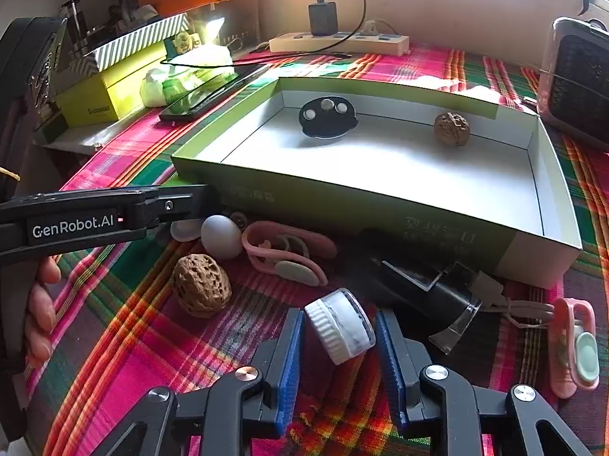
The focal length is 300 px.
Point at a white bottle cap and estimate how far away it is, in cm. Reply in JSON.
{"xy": [340, 327], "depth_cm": 10.3}
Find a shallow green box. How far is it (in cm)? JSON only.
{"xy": [551, 219], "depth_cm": 14.5}
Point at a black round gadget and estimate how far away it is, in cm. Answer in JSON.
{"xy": [328, 116], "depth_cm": 22.2}
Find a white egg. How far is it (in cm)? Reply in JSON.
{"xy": [220, 236], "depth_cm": 14.4}
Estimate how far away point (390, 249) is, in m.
0.132
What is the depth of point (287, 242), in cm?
14.6
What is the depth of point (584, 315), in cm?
10.0
